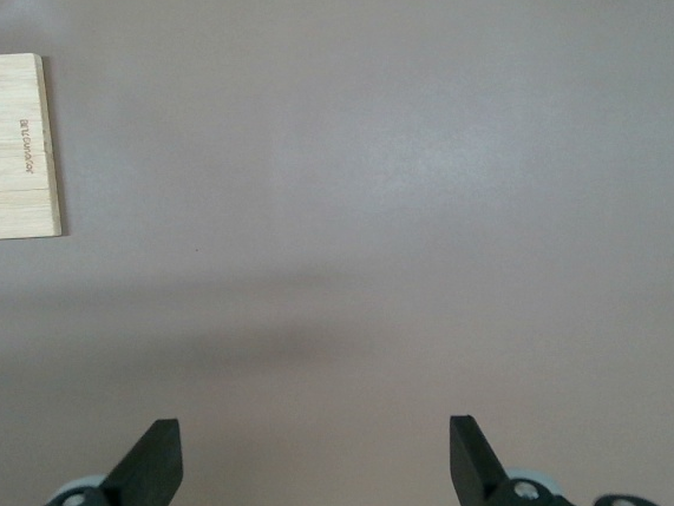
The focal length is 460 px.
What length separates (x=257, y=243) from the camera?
0.619m

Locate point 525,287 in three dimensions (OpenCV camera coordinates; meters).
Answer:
(0.255, 0.046, 0.610)

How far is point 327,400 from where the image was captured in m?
0.639

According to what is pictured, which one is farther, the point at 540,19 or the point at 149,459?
the point at 540,19

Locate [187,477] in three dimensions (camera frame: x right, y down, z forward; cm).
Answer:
(-21.7, 32.5, 65.9)

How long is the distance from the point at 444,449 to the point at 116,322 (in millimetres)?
494

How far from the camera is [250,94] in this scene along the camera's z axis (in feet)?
1.964

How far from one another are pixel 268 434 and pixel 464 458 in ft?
1.868

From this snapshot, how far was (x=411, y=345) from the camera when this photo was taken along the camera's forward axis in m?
0.625

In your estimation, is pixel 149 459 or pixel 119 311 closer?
pixel 149 459

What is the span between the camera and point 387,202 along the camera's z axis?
60.6 centimetres

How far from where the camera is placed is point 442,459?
0.641 meters

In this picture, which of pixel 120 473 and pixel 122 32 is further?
pixel 122 32

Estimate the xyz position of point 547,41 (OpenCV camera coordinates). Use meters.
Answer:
(0.269, -0.270, 0.575)

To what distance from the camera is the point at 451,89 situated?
1.925ft

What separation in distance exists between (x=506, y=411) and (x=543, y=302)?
0.161 metres

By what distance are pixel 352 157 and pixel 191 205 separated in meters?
0.224

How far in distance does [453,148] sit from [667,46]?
297mm

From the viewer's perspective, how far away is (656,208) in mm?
591

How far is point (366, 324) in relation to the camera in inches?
24.60

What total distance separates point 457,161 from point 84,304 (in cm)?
54.6
